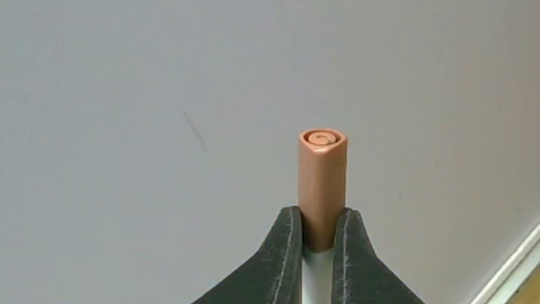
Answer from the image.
Looking at this photo, what's the depth of the orange-brown cap at (322,170)?
A) 413 millimeters
B) 76 millimeters
C) 134 millimeters
D) 235 millimeters
C
How wide do my fingers need to spread to hold the orange-brown cap at (322,170), in millimetres?
12 millimeters
How long is the orange-brown cap at (322,170) physically?
A) 31 millimeters
B) 79 millimeters
C) 49 millimeters
D) 19 millimeters
A
